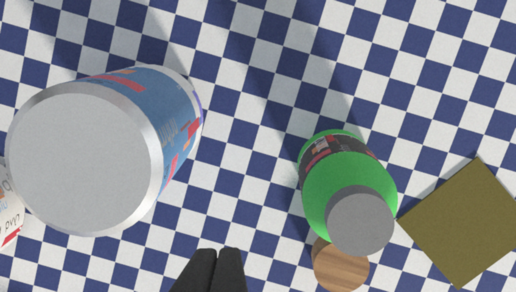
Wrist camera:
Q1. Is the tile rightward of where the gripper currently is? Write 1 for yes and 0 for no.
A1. 1

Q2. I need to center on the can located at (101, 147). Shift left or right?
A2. Left

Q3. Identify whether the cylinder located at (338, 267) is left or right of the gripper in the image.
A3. Right

